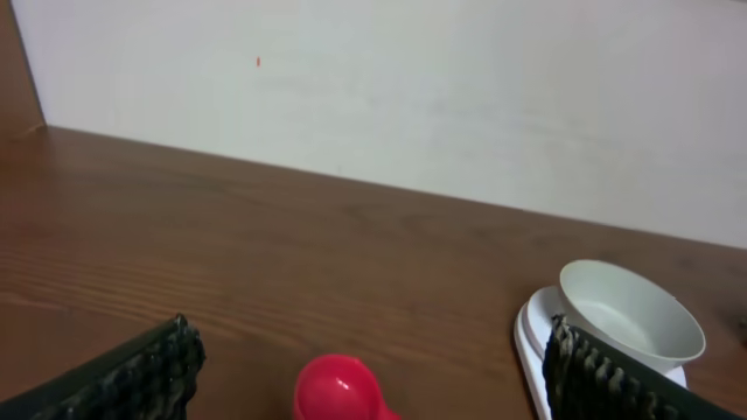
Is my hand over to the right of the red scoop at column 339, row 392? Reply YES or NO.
YES
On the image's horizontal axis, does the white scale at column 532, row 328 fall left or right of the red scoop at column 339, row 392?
Right
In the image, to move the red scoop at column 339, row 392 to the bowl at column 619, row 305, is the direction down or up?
Up
